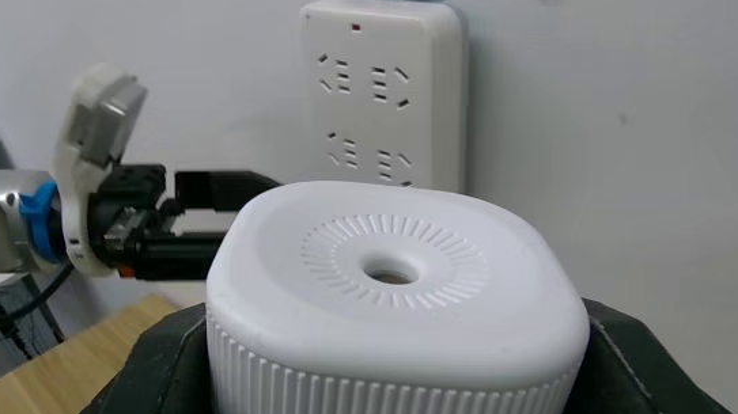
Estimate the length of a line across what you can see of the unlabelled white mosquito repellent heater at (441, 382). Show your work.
Real span ≈ 4.9 cm
Edges: (212, 382), (574, 382)
Span in pixels = 574 - 212 = 362 px
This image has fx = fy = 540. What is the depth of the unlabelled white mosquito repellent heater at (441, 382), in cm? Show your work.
Depth = focal length · real span / span in pixels = 540 · 4.9 / 362 = 7.3 cm
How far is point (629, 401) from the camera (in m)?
0.068
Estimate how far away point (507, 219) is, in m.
0.101
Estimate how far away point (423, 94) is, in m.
0.230
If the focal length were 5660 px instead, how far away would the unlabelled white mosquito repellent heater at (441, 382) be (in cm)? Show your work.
Depth = focal length · real span / span in pixels = 5660 · 4.9 / 362 = 76.6 cm
